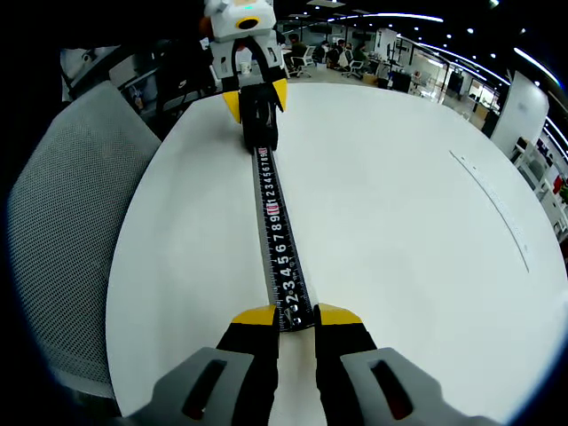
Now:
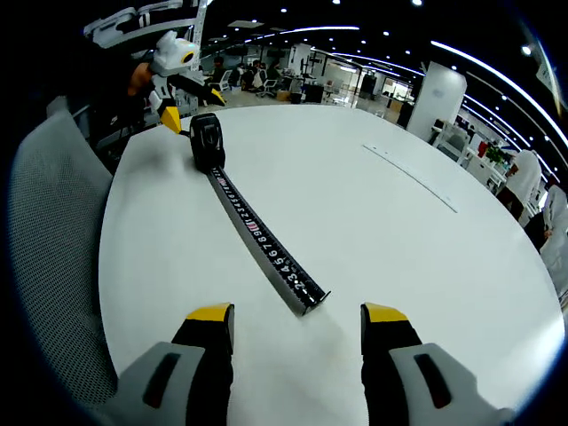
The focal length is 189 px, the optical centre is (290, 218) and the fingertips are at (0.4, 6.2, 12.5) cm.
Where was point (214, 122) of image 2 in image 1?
[265, 95]
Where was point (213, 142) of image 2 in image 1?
[261, 118]
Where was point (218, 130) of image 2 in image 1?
[270, 106]
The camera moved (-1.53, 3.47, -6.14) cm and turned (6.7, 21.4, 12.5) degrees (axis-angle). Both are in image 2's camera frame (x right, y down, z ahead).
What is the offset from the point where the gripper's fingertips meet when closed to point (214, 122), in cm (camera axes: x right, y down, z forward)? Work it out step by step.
In image 1: (265, 95)
Lens distortion: too large to triangulate
Depth ≈ 24.3 cm
Right of the camera ≈ -11.7 cm
Down from the camera ≈ -14.7 cm
Offset = (right, down, depth) - fingertips = (-11.7, -14.7, 24.3) - (0.4, 6.2, 12.5) = (-12.1, -20.9, 11.8) cm
Between the fingers? no
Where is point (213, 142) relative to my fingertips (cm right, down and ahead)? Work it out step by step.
In image 1: (261, 118)
Lens distortion: too large to triangulate
Depth ≈ 25.1 cm
Right of the camera ≈ -11.7 cm
Down from the camera ≈ -11.5 cm
Offset = (right, down, depth) - fingertips = (-11.7, -11.5, 25.1) - (0.4, 6.2, 12.5) = (-12.1, -17.7, 12.6) cm
Between the fingers? no
